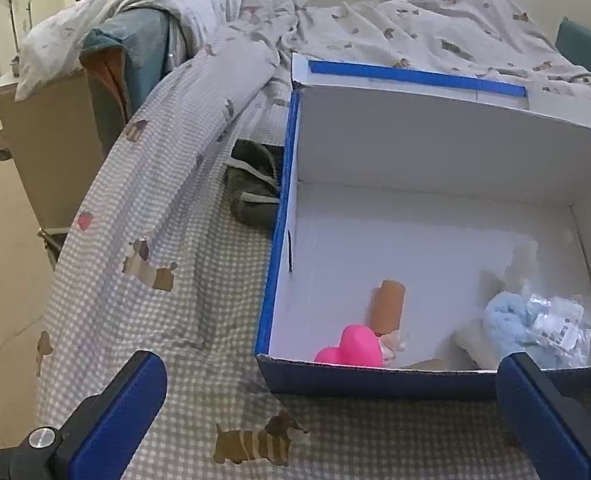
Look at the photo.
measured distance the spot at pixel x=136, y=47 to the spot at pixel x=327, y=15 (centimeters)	93
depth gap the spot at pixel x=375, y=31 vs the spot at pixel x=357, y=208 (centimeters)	64
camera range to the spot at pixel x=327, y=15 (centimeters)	119
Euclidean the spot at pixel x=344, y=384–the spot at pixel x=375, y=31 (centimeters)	108
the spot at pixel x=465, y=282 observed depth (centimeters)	35
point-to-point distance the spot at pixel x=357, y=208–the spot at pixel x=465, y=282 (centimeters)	13
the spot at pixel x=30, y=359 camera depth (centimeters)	85
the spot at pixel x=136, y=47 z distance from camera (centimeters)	47
